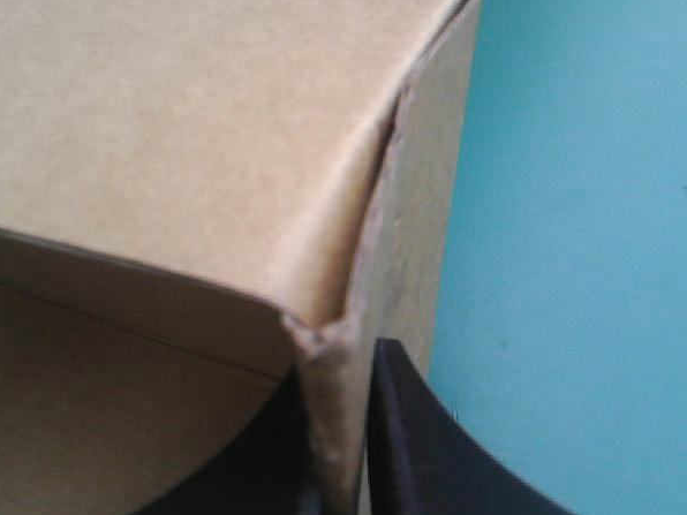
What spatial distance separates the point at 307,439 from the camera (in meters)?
0.081

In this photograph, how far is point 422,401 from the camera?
0.302 feet

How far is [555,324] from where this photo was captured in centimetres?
25.7

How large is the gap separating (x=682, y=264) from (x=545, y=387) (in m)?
0.087

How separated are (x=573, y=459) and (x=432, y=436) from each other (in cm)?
17.6

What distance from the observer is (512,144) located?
30.6 centimetres

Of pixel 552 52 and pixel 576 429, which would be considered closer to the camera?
pixel 576 429

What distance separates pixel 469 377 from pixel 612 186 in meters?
0.123

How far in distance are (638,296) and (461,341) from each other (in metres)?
0.081

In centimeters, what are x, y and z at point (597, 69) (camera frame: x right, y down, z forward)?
(14.4, -10.7, 32.1)

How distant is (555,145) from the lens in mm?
301

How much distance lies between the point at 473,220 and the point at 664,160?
0.330 ft

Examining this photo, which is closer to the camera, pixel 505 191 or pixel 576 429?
pixel 576 429

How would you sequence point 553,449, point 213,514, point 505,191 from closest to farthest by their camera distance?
point 213,514 < point 553,449 < point 505,191

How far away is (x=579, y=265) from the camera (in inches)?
10.56

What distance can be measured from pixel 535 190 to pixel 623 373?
3.83 inches

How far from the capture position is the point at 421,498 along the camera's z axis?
0.219ft

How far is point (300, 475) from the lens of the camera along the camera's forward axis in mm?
72

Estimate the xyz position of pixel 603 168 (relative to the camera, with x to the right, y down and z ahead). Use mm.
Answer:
(133, -45, 290)

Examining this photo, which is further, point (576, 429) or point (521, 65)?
point (521, 65)

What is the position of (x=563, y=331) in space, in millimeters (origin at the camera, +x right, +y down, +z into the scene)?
(97, 32, 255)

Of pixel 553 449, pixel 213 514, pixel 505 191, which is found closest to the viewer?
pixel 213 514

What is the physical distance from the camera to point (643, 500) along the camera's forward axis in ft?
0.725
